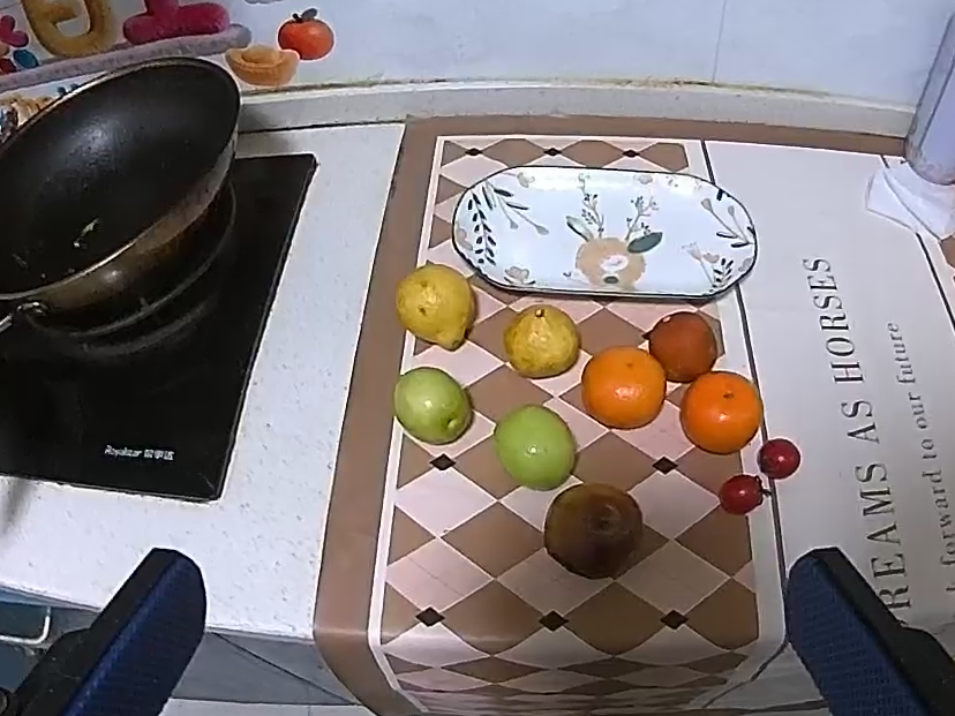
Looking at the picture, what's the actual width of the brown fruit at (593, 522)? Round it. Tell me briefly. Around 6 cm, I'd say.
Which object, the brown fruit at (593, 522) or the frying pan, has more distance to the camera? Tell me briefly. Probably the frying pan.
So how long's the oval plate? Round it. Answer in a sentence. It's 28 cm long.
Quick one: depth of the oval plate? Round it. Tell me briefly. About 65 cm from the camera.
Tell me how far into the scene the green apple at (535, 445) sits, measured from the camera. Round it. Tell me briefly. About 49 cm.
